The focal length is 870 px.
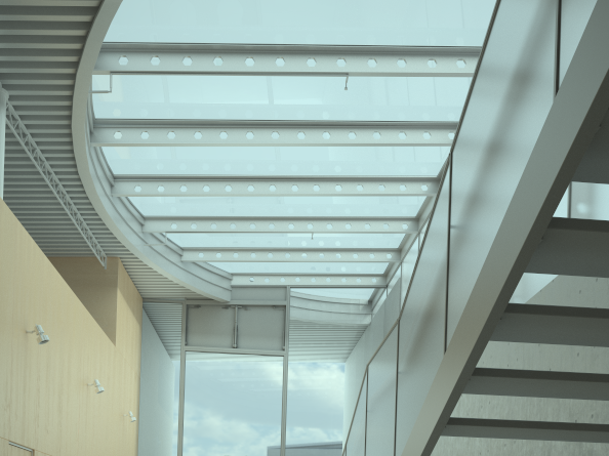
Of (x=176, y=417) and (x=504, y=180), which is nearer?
(x=504, y=180)

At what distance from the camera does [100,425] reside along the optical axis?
1265 cm

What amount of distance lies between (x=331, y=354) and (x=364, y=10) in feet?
30.6

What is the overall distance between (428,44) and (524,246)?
269 inches

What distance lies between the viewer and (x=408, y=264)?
605 inches

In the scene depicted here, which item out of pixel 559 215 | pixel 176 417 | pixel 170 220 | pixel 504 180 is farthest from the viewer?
pixel 176 417

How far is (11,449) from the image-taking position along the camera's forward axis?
816cm

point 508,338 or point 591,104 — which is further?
point 508,338

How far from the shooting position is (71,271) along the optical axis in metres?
14.5

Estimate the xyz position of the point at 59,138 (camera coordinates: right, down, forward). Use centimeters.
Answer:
(-258, -86, 1018)

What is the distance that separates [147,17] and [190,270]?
7685 mm

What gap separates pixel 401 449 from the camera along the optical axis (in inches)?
201

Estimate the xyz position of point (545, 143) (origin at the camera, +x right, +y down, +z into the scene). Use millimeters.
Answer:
(735, -242, 2864)

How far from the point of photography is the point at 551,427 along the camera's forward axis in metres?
4.24

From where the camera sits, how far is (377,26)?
363 inches

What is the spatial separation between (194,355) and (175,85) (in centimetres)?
788

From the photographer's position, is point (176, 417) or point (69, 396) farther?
point (176, 417)

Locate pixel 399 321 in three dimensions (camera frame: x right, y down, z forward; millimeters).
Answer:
(593, 559, 5597)

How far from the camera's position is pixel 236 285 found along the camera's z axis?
17.6 m

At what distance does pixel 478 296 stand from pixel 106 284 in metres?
11.6

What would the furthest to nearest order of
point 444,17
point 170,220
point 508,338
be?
point 170,220 > point 444,17 > point 508,338

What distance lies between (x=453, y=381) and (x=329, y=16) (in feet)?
19.1

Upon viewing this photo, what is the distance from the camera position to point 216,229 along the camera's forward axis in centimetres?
1437
